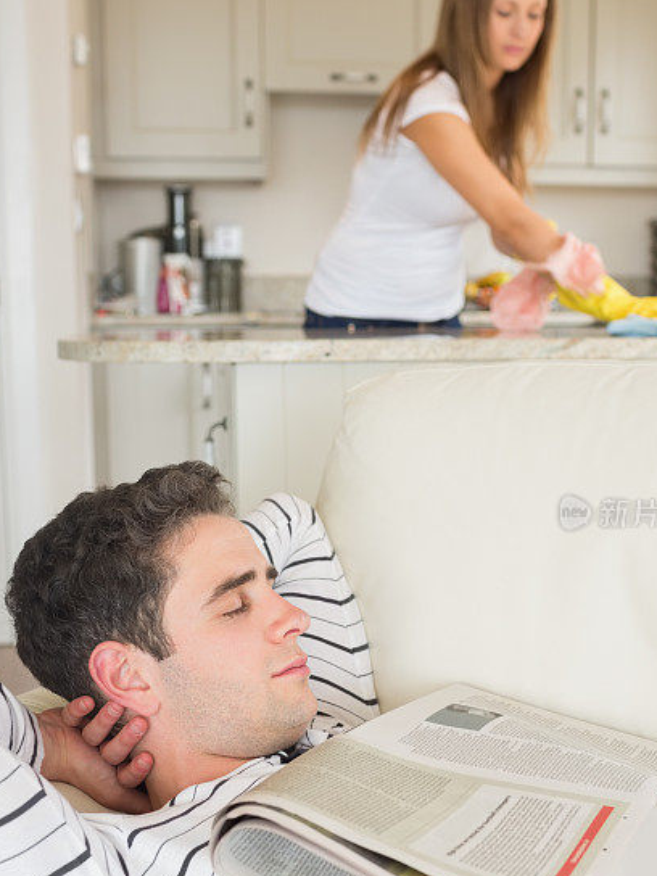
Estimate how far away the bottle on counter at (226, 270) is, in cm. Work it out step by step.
Edge pixels: (223, 225), (223, 314)
True span ~ 33.0 cm
Apparent span = 314 - 225 = 89 px
Focal length ~ 1240 px
Depth = focal length * true span / apparent span = 1240 * 33.0 / 89 = 459.8 cm
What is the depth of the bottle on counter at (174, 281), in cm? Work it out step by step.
Edge pixels: (176, 254), (174, 315)
True span ~ 21.9 cm
Apparent span = sqrt((176 - 174)**2 + (315 - 254)**2) = 61 px
Depth = focal length * true span / apparent span = 1240 * 21.9 / 61 = 445.2 cm
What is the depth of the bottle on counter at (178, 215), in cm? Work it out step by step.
Edge pixels: (179, 183), (178, 254)
True span ~ 26.0 cm
Apparent span = sqrt((179 - 178)**2 + (254 - 183)**2) = 71 px
Depth = focal length * true span / apparent span = 1240 * 26.0 / 71 = 454.1 cm
